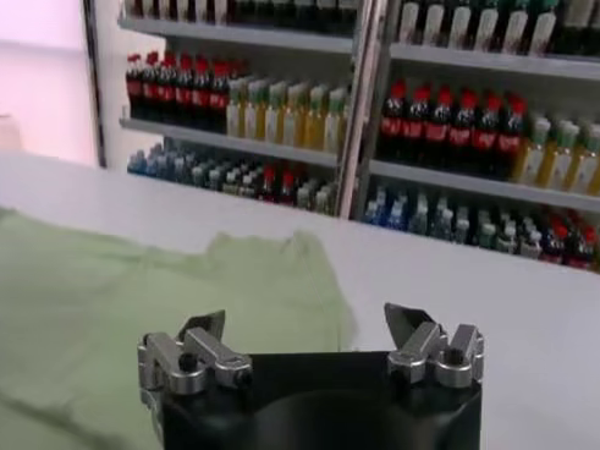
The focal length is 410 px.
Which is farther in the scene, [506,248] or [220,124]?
[220,124]

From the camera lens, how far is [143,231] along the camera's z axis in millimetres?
580

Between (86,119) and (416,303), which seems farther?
(86,119)

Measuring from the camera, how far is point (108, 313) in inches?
16.18

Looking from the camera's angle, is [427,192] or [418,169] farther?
[427,192]

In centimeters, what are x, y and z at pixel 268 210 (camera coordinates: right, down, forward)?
(-5.4, -2.4, 68.7)

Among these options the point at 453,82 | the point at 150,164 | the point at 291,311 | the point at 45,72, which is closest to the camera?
the point at 291,311

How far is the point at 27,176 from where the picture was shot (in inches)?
28.60

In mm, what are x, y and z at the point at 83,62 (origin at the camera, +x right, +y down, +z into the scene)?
(-1206, -902, 2249)

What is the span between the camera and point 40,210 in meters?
0.611

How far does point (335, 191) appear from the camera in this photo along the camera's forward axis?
127.1 centimetres

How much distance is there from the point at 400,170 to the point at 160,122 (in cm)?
89.3

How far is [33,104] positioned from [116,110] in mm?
628

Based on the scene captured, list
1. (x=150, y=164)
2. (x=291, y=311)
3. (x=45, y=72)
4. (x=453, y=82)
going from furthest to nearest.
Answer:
(x=45, y=72)
(x=150, y=164)
(x=453, y=82)
(x=291, y=311)

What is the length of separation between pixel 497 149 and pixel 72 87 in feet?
7.499

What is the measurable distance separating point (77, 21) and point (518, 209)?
92.43 inches

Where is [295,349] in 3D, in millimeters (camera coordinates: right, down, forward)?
(-5, 120, 390)

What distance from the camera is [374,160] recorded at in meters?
1.307

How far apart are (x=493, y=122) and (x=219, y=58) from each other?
3.606 feet

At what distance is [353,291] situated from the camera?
49.3cm

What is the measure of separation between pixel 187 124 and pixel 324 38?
583 millimetres

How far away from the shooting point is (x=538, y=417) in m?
0.345

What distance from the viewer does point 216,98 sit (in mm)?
1426
